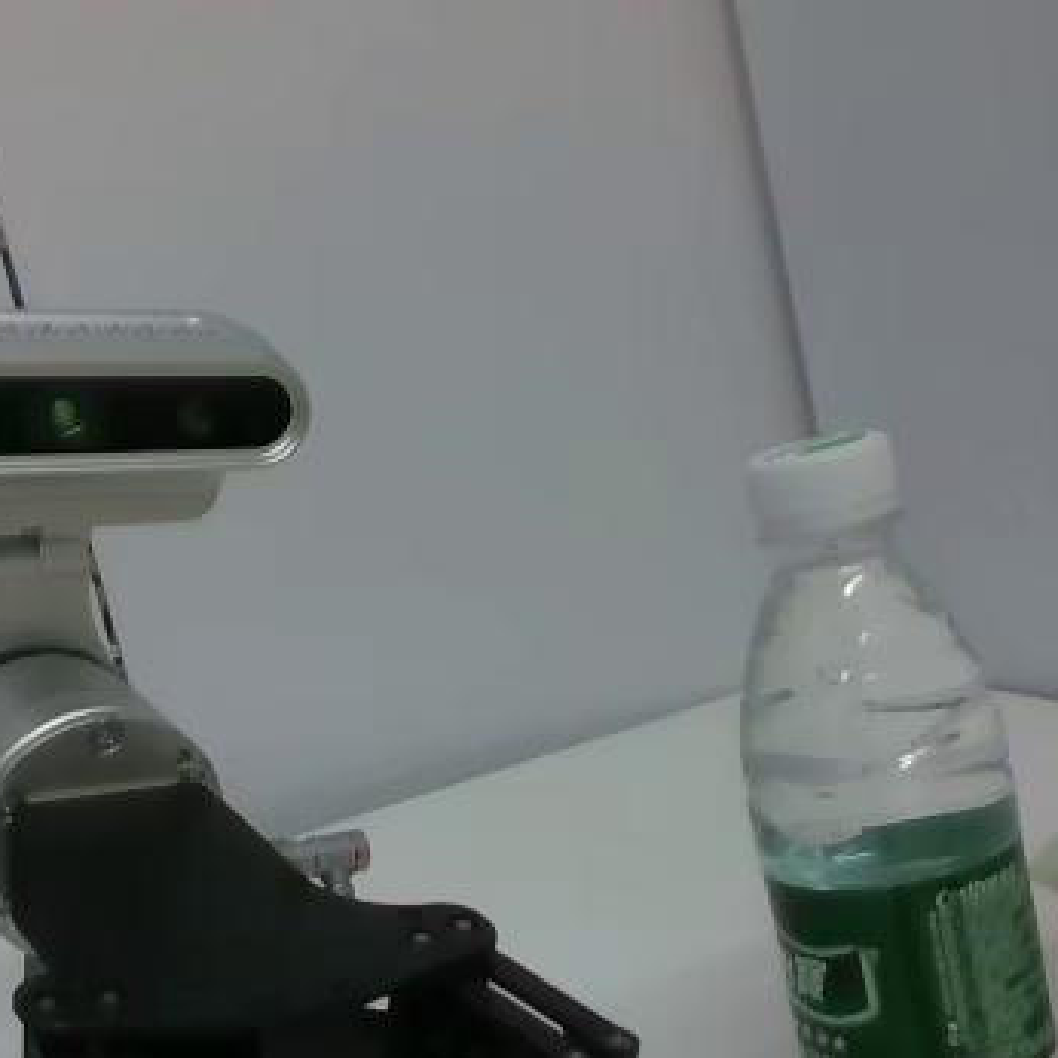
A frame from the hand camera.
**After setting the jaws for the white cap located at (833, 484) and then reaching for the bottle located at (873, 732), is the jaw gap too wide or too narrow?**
too narrow

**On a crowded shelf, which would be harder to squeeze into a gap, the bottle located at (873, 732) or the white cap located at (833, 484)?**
the bottle

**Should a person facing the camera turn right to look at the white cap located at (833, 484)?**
no

